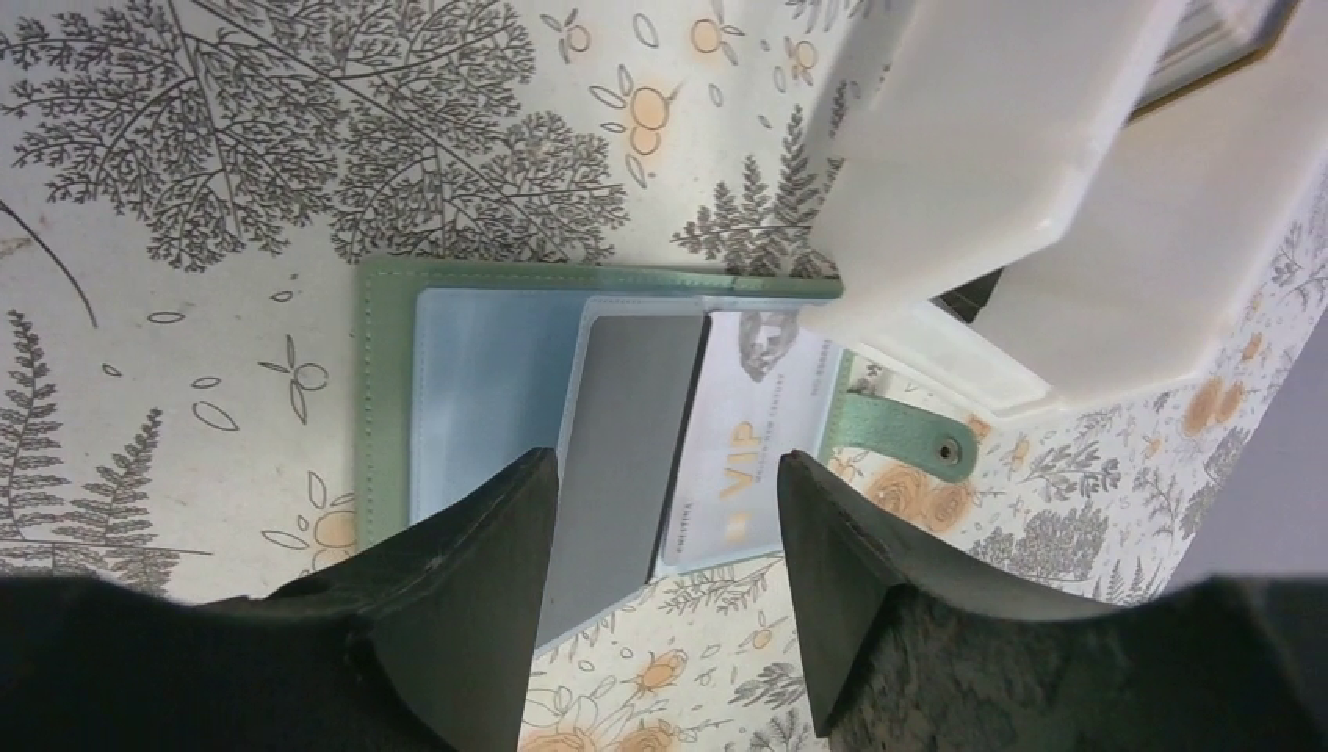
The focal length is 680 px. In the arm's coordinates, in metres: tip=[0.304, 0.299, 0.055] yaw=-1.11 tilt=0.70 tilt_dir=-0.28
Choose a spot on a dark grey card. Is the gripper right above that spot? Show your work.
Dark grey card: at (642, 348)
Where the gripper would land: (590, 401)
Error right in the image ≈ 0.017 m
Error up in the image ≈ 0.012 m
Image right, in the arm's axes = (cos(yaw), sin(yaw)) = (cos(-1.11), sin(-1.11)) = (0.445, -0.896)
Image up, in the arm's axes = (-sin(yaw), cos(yaw)) = (0.896, 0.445)
Move = error right × image right + error up × image up = 0.017 × (0.445, -0.896) + 0.012 × (0.896, 0.445) = (0.018, -0.010) m
New position = tip + move = (0.304, 0.299) + (0.018, -0.010) = (0.322, 0.289) m
Length of the move = √(0.018² + (-0.010)²) = 0.021 m
Lined up (within 0.02 m)? 0.021 ≥ 0.02, so no
